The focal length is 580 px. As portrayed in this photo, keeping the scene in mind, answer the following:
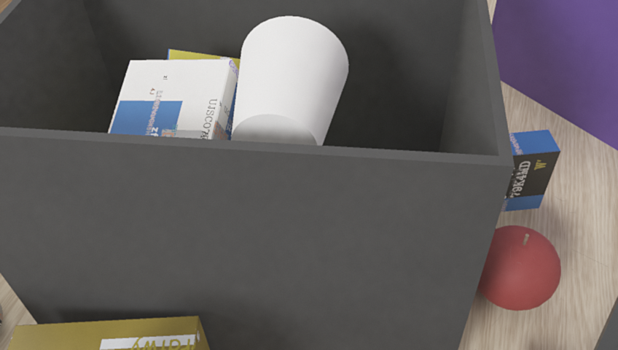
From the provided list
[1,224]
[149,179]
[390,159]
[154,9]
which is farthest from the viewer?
[154,9]

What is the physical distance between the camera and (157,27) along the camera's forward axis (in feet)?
1.513

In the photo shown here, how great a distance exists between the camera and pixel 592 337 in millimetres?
437

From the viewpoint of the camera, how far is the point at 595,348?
353mm

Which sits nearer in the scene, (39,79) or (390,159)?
(390,159)

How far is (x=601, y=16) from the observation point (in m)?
0.520

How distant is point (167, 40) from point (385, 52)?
17.4 cm

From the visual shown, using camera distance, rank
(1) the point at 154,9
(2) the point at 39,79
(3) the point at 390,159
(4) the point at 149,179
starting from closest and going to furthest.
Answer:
(3) the point at 390,159
(4) the point at 149,179
(2) the point at 39,79
(1) the point at 154,9

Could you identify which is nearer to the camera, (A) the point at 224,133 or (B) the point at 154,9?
(A) the point at 224,133

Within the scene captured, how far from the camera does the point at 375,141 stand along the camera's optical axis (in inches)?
20.45

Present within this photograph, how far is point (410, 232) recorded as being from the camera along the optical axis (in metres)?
0.300

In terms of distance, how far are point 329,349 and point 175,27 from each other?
10.64 inches

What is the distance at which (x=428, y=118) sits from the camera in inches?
19.43

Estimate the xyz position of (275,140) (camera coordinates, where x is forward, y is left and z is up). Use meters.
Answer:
(0.315, 0.018, 0.019)

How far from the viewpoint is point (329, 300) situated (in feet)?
1.171

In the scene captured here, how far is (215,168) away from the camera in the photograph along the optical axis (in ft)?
0.928

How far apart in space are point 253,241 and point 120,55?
247mm

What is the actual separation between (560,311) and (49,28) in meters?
0.433

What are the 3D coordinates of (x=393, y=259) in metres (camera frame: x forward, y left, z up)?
(0.318, -0.046, -0.046)

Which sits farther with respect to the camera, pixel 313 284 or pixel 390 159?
pixel 313 284

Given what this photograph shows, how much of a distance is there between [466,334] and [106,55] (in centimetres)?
36.6

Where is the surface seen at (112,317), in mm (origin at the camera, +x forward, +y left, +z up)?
(408, 137, -99)
